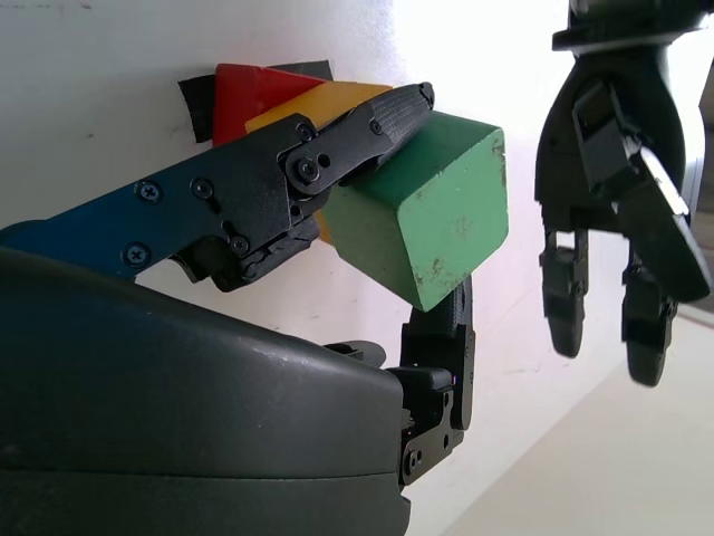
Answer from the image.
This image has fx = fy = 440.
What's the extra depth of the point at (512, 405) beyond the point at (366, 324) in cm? 25.0 cm.
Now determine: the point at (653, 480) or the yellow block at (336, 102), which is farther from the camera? The point at (653, 480).
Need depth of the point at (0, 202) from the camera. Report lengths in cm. 18.5 cm.
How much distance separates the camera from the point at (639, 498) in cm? 62.2 cm.
